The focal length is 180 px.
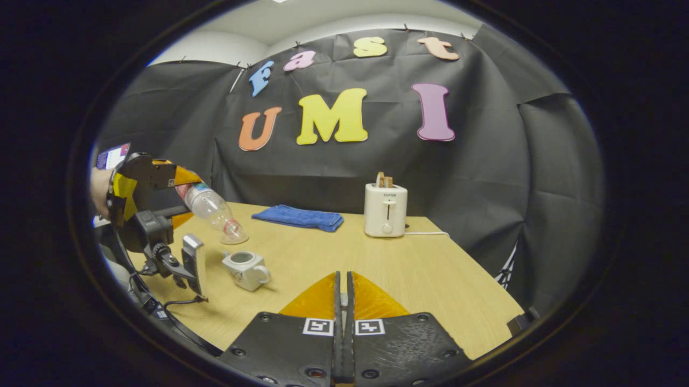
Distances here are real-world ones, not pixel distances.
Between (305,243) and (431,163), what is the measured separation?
0.556 m

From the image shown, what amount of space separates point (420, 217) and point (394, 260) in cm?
40.1

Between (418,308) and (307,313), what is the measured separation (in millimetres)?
202

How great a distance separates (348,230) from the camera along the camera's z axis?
0.561m

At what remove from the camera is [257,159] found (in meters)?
0.840

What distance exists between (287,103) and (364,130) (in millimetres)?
498

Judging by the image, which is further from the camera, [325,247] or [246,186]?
[246,186]

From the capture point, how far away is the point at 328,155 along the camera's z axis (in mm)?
730

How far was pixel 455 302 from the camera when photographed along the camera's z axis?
0.178 metres

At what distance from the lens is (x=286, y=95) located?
766mm

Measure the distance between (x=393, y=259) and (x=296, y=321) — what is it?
0.337 m

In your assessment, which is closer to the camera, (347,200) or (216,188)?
(347,200)

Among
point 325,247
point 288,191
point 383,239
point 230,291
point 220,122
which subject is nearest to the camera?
point 230,291

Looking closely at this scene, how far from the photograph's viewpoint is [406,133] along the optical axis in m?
0.593

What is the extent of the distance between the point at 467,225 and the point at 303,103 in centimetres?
100.8

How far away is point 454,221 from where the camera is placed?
600 mm

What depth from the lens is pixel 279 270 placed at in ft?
0.976

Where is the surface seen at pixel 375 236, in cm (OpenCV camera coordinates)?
(8.9, 12.8, 49.7)

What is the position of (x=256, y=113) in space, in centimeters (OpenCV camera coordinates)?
(-56.4, -60.5, 83.5)

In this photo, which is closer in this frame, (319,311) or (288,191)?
(319,311)

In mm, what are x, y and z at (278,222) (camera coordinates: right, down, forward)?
(-251, 101, 590)

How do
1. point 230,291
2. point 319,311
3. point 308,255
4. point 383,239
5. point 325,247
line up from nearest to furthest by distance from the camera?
1. point 319,311
2. point 230,291
3. point 308,255
4. point 325,247
5. point 383,239

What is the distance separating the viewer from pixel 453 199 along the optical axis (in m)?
0.594
